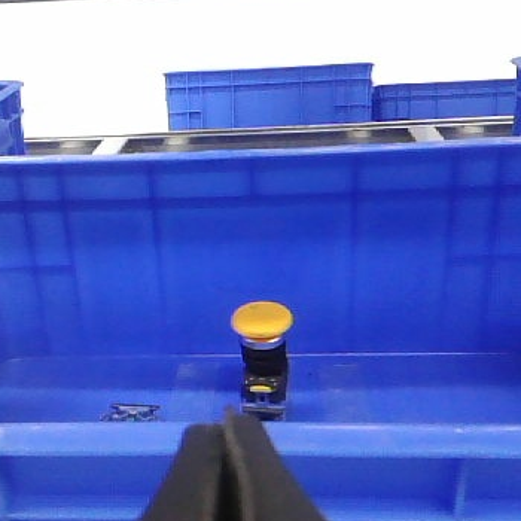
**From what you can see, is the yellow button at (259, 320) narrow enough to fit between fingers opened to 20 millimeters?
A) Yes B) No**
B

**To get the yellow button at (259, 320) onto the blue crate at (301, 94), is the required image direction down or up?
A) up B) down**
A

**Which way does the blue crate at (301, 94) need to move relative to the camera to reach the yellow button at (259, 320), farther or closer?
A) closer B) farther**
A

